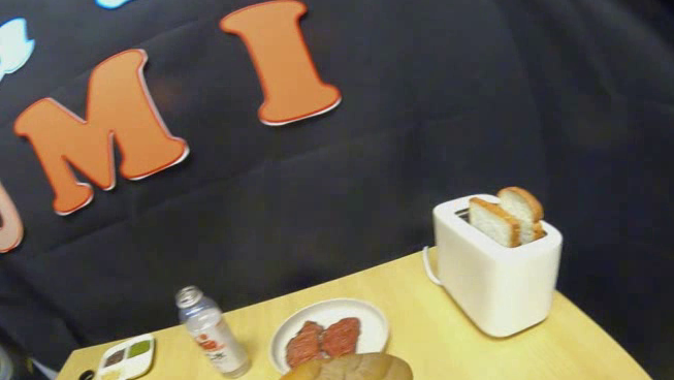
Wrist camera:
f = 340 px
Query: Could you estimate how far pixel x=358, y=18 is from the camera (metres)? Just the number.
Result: 0.616
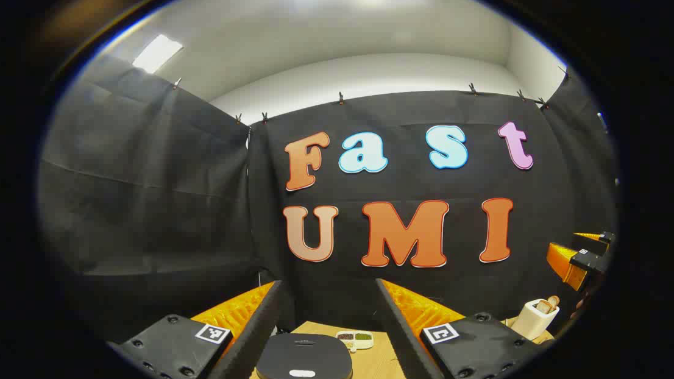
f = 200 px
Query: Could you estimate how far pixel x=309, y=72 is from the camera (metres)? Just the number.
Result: 1.550
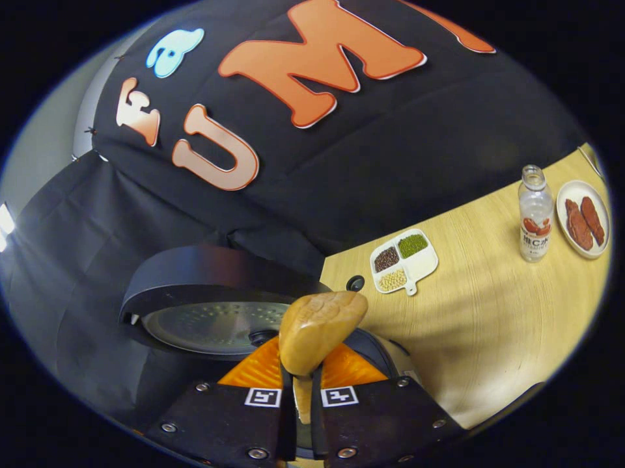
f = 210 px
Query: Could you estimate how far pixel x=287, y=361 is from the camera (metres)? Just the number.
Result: 0.086
